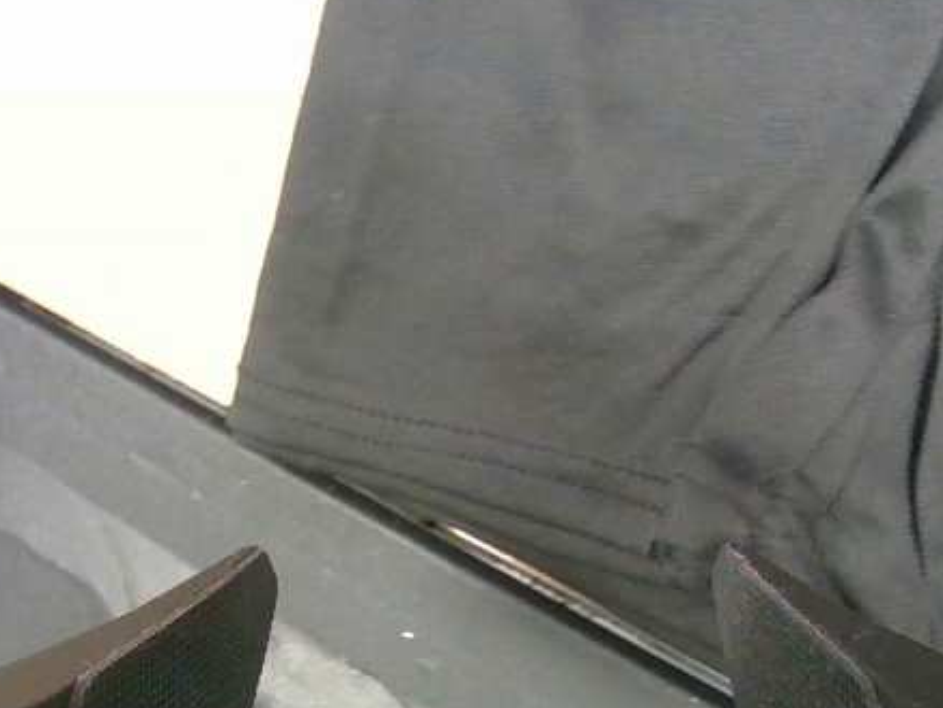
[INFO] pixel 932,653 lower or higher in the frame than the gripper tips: lower
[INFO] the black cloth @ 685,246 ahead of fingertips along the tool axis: 0.06 metres
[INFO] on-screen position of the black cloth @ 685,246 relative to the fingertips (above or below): above
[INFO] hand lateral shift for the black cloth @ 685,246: right by 0.04 metres
